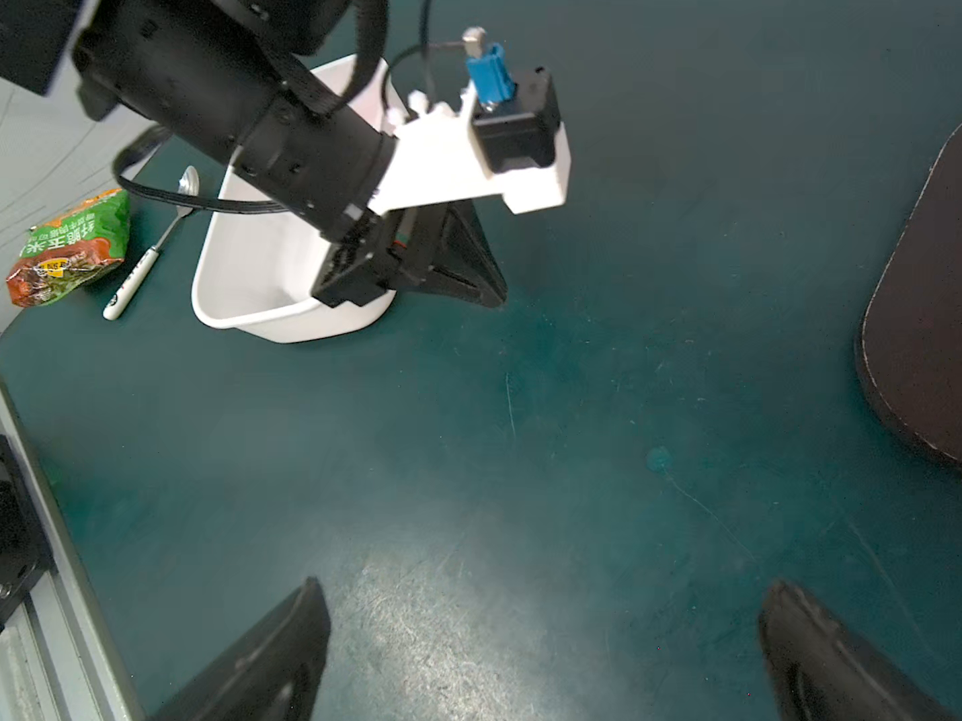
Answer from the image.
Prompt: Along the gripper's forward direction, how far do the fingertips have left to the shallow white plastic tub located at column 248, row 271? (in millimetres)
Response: 343

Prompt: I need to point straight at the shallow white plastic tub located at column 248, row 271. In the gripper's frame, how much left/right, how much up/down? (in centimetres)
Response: 26.9 to the left and 3.3 down

